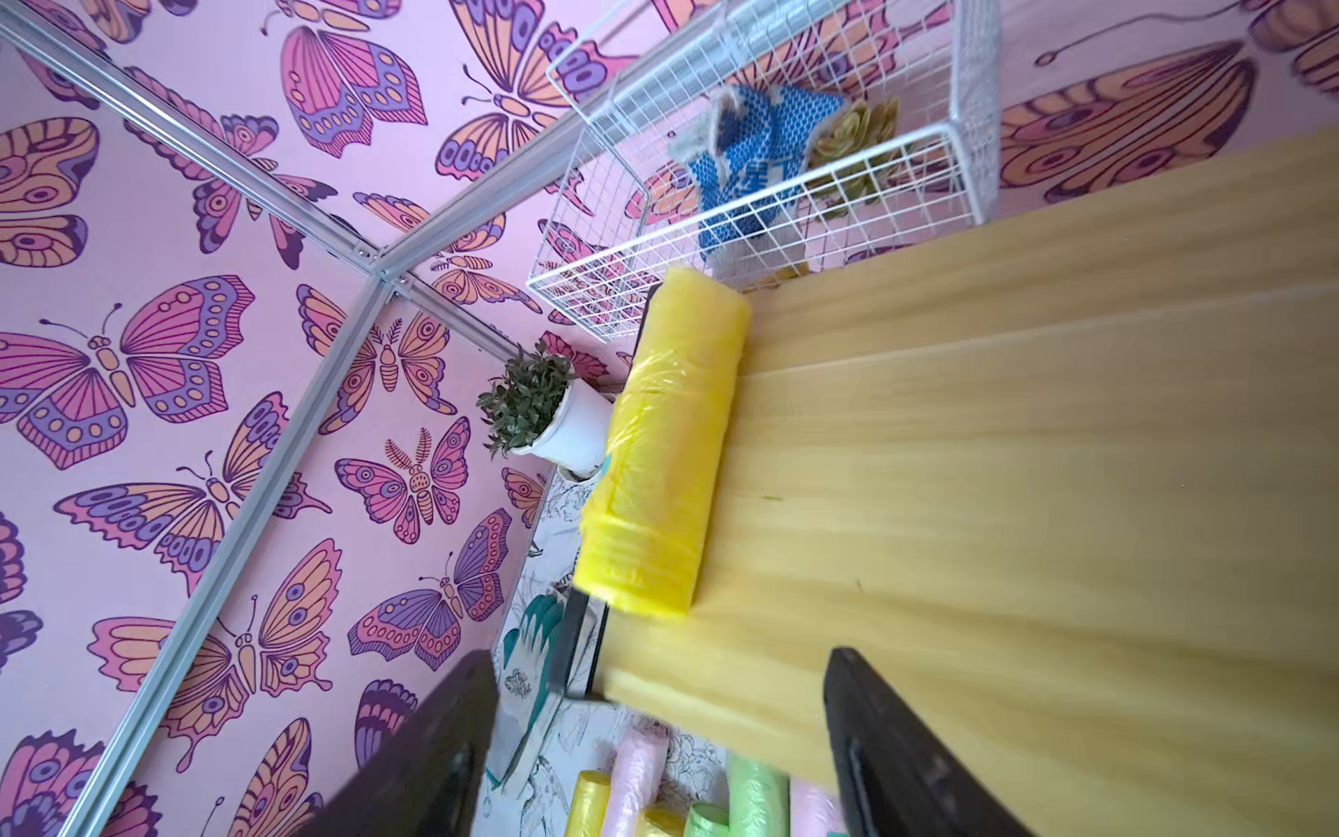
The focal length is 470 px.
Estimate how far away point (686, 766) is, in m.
0.52
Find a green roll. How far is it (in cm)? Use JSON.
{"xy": [760, 786], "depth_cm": 43.1}
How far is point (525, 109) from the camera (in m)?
0.44
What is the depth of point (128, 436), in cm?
54.8
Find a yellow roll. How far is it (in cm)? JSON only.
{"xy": [648, 510], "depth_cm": 18.0}
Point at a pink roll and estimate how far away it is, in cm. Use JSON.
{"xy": [639, 759], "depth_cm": 50.8}
